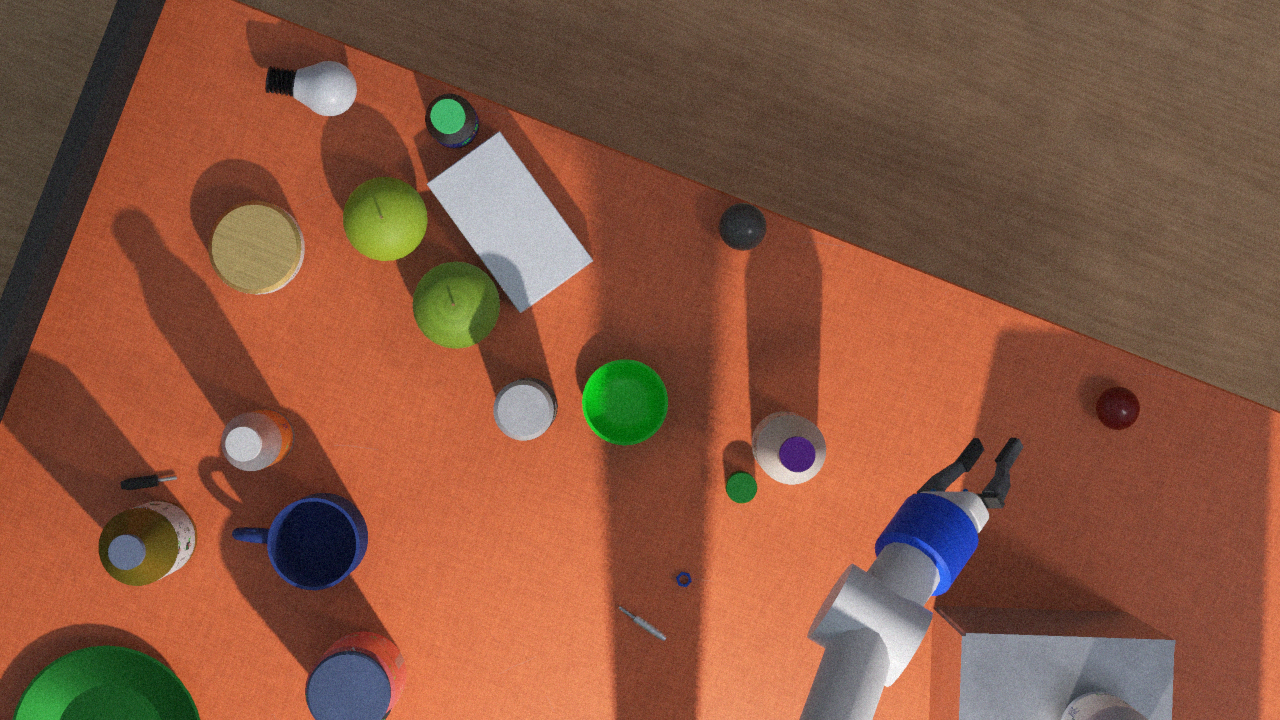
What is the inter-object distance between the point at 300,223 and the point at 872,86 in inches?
42.56

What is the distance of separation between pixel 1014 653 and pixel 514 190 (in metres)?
0.619

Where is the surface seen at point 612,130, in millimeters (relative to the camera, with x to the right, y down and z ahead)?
(-34, -280, 3558)

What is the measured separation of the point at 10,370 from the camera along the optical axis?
2635 millimetres

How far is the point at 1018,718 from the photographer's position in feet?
8.018

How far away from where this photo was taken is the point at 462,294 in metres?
2.609

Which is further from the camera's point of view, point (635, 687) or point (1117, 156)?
point (1117, 156)

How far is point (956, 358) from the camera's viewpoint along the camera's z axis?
2682 mm

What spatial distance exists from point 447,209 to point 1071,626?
67.1cm

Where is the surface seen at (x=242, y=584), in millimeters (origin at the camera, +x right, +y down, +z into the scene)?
(-366, 207, 2684)

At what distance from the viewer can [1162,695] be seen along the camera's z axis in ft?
8.018

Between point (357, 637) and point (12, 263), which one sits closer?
point (357, 637)

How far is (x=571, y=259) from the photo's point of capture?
264.5 cm

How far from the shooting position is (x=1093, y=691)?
244.4 centimetres

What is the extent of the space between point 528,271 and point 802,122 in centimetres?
98.4

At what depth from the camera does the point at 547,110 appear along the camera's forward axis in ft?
11.672

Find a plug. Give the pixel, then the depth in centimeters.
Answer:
(644, 624), 267.6 centimeters

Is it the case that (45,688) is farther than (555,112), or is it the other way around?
(555,112)

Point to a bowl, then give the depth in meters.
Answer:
(625, 402), 2.678 meters
